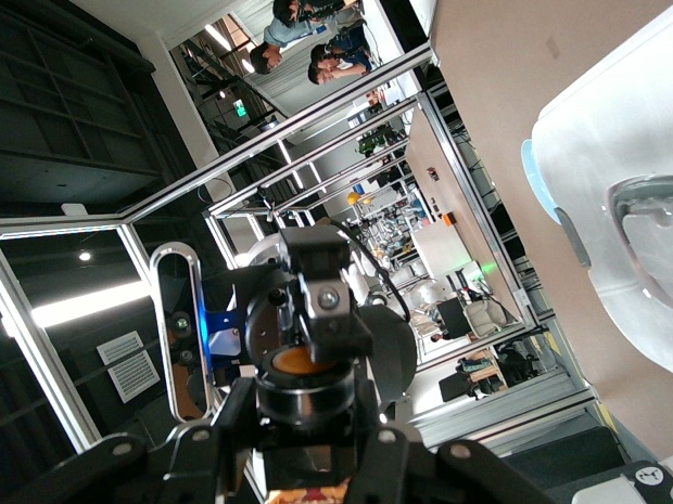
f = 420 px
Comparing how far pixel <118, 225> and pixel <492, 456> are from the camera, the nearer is pixel <492, 456>.
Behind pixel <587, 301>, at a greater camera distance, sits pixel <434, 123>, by 1.02 m.
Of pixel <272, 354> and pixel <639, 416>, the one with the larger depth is pixel <639, 416>.
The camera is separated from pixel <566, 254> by 0.95 m.
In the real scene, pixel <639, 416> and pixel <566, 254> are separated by 0.42 m, point to point.
